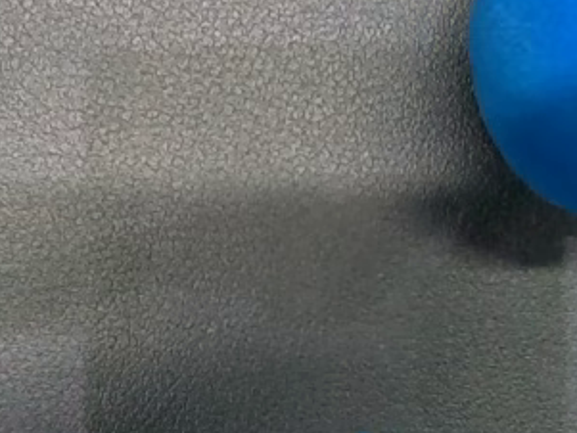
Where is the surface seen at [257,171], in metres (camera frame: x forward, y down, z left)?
(0.074, -0.005, 0.003)

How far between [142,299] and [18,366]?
1.6cm

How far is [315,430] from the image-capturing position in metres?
0.07

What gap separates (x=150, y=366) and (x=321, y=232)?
0.080 feet

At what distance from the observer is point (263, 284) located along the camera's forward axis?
7.4 centimetres

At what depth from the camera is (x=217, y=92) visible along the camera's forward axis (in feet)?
0.24

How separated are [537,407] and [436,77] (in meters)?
0.04

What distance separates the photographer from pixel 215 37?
0.07 metres

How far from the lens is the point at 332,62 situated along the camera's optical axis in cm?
7.5

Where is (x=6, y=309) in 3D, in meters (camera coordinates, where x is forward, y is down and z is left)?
(0.072, 0.010, 0.031)

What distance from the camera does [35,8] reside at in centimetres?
7.4

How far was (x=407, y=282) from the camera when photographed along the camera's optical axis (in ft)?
0.25

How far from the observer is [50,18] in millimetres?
74

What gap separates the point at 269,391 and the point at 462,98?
3.9 cm

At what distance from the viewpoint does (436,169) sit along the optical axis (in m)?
0.08

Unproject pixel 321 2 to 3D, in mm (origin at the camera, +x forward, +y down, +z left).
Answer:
(75, -23, -4)

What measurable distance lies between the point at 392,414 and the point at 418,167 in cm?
2.8

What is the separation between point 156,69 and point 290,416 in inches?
1.62
